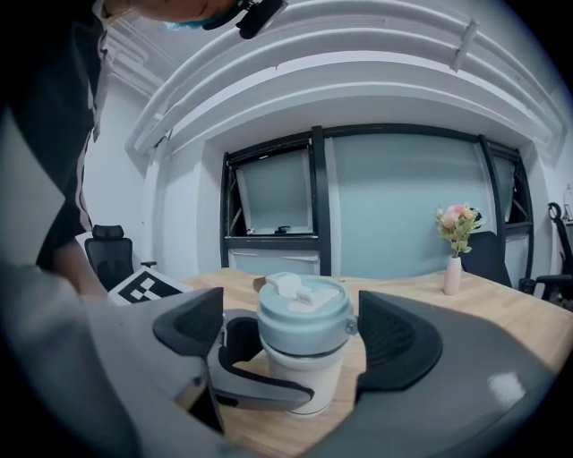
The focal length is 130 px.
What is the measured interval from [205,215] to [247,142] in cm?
76.4

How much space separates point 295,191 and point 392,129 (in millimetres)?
1003

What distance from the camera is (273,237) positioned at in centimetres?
107.8

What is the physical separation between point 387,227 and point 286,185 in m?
0.918

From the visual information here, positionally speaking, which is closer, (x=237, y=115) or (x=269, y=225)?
(x=237, y=115)

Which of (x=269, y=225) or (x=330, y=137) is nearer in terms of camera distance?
(x=330, y=137)

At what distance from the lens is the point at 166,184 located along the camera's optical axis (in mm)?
1238

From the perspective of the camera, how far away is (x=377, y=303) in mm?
60

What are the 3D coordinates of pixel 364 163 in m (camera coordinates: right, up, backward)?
(0.597, 0.502, -0.910)

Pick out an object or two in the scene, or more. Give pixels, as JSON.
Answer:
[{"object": "pale blue-green lid", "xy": [303, 318]}]

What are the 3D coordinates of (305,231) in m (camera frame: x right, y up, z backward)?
(0.168, -0.036, -1.284)

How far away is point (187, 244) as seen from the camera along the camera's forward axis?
99.8 cm

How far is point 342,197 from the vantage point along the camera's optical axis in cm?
97.2

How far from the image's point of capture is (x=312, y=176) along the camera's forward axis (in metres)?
0.957

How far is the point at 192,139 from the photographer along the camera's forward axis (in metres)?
1.104

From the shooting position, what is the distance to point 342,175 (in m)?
0.970

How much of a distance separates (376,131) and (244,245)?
149.0 cm

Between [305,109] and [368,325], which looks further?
[305,109]
